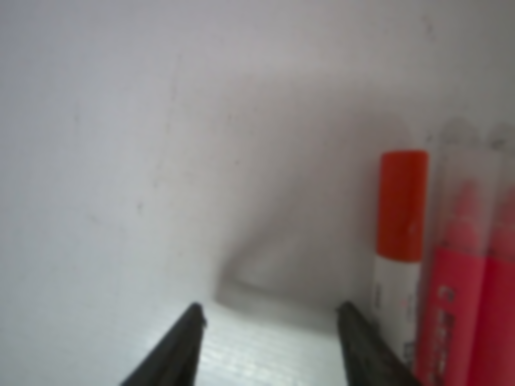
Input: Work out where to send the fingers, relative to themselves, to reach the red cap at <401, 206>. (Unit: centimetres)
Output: Right 4.9 cm, up 4.6 cm and forward 0.7 cm.
